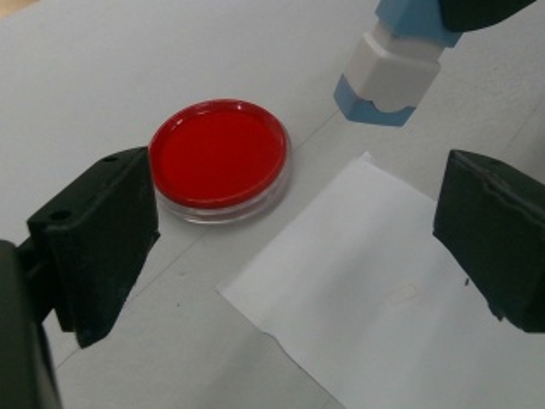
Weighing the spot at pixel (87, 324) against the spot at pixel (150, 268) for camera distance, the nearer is the spot at pixel (87, 324).
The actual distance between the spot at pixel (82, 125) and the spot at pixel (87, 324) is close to 20.4 cm.
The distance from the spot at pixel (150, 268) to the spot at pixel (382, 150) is 14.1 cm.
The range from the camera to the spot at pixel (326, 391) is 14.4 cm.
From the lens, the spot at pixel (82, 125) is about 23.8 cm away.
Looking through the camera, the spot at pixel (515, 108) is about 22.6 cm away.
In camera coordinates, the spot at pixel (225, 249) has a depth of 18.2 cm.
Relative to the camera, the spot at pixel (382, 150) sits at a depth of 21.2 cm.
